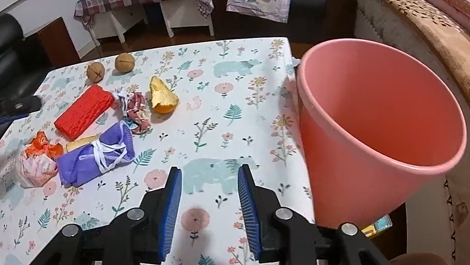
Dragging the crumpled patterned wrapper at (136, 109) to the right in the image: toward the centre or away from the centre?
A) toward the centre
B) away from the centre
=> A) toward the centre
If the picture were mirrored top-to-bottom, would the orange-and-white crumpled wrapper at (36, 160) then sit nearer the top edge than the crumpled patterned wrapper at (136, 109)?
A) yes
B) no
=> A) yes
Imagine a barrier running down the right edge of the frame. Which would be nearer to it sideways, the orange-and-white crumpled wrapper at (36, 160) or the crumpled patterned wrapper at (136, 109)?
A) the crumpled patterned wrapper
B) the orange-and-white crumpled wrapper
=> A) the crumpled patterned wrapper
